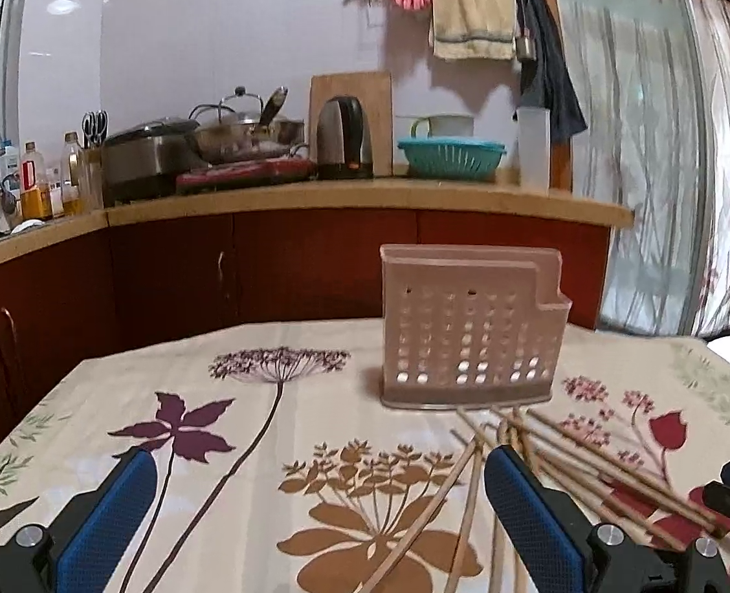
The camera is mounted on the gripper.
the spot at (435, 101) or the spot at (588, 427) in front: The spot at (588, 427)
depth at the spot at (628, 114): 116.5 cm
estimated depth of the spot at (401, 372): 36.5 cm
estimated 3D distance, the spot at (400, 297) to the spot at (587, 79): 143.7 cm
which farther the spot at (587, 79) vs the spot at (400, 297): The spot at (587, 79)
depth reading for the spot at (262, 266): 78.2 cm
estimated 3D distance, the spot at (401, 372) to the spot at (262, 266): 49.8 cm
